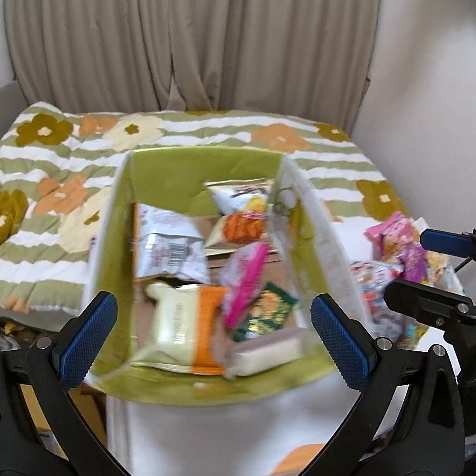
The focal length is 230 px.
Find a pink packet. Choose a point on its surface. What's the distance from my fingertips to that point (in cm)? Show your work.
Where the fingertips would meet: at (213, 291), depth: about 13.1 cm
Pink packet: at (241, 274), depth: about 26.4 cm
Ahead = object depth - fingertip depth = 26.4 - 13.1 = 13.3 cm
Right of the fingertips: about 3.1 cm
Down from the fingertips: about 1.5 cm
Straight-line distance = sqrt(ahead^2 + right^2 + down^2) = sqrt(13.3^2 + 3.1^2 + 1.5^2) = 13.7 cm
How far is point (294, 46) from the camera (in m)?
0.93
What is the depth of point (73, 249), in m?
0.54
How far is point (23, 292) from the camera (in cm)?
42.7
